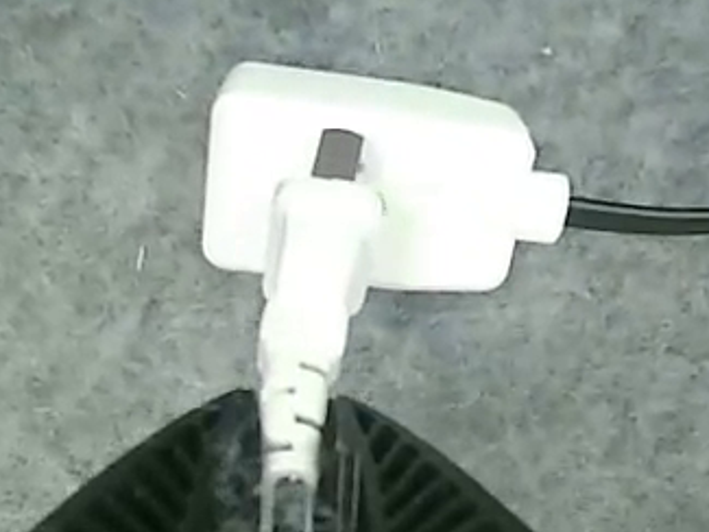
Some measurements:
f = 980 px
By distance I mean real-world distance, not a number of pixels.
the point at <20, 210> to the point at <673, 419> straight line: 128 millimeters
viewer distance to the point at <44, 162>: 169 millimeters
depth at the point at <304, 330>: 133 millimeters
depth of the point at <374, 206>: 146 millimeters
dist the point at <44, 162> to the point at <134, 500>: 81 millimeters
the point at <424, 42> → the point at <304, 330> length: 55 millimeters
the point at <20, 210> z-depth: 173 millimeters
depth reading for the point at <134, 500>: 107 millimeters
